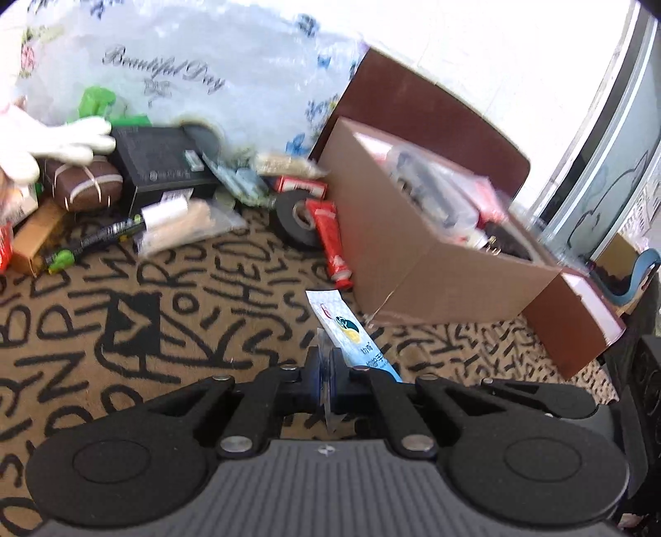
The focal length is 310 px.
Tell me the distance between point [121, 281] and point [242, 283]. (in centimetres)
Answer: approx. 10.6 cm
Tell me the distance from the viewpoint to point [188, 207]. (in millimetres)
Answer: approx. 255 mm
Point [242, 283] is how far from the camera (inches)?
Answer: approx. 10.3 in
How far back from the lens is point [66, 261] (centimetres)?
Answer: approx. 17.9 cm
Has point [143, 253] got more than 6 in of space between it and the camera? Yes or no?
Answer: yes
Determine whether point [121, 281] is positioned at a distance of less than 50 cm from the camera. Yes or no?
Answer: yes
